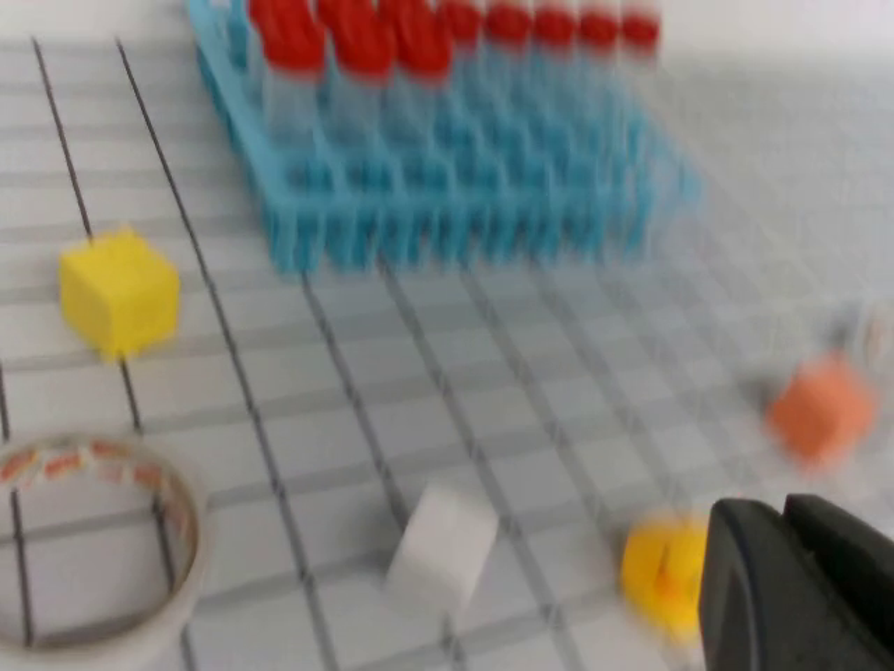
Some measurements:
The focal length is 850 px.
[request] Does a 7 centimetres opening suffice to grasp the orange cube at (827, 408) across its width?
(1) Yes (2) No
[reply] (1)
[request] Tell me how far it is between the yellow rubber duck at (662, 565) and the tape roll at (50, 460).
(1) 15.2 centimetres (2) 26.1 centimetres
[reply] (2)
[request] What distance is the orange cube at (827, 408) from the camera at?
(1) 81.5 centimetres (2) 46.8 centimetres
[reply] (2)
[request] Guess how far the yellow rubber duck at (662, 565) is from the lens.
(1) 59.3 centimetres (2) 24.2 centimetres (3) 37.9 centimetres (4) 92.8 centimetres
[reply] (3)
